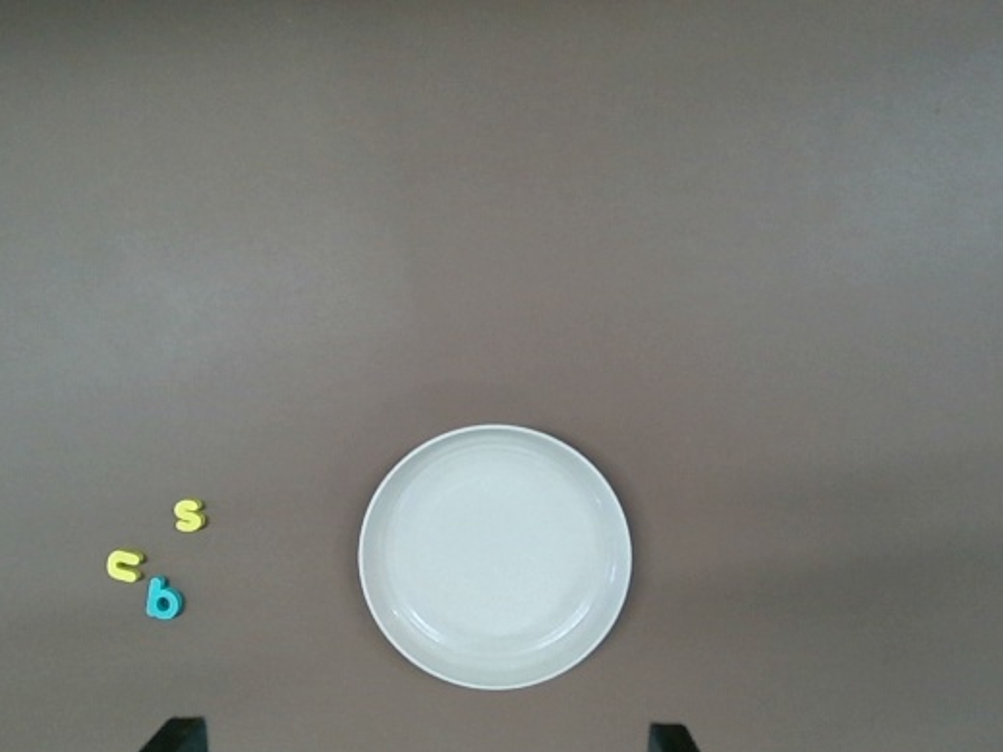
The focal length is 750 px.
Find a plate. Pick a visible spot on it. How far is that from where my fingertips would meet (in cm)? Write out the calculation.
Where the fingertips would meet: pixel (434, 739), depth ≈ 16.4 cm
Plate: pixel (493, 540), depth ≈ 56.4 cm
Ahead = object depth - fingertip depth = 56.4 - 16.4 = 40.0 cm
Right of the fingertips ≈ 1.8 cm
Down from the fingertips ≈ -0.5 cm
Straight-line distance = √(ahead² + right² + down²) = √(40.0² + 1.8² + (-0.5)²) = 40.0 cm
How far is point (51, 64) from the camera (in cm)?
53.3
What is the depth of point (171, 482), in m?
0.574
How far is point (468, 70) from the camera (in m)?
0.519
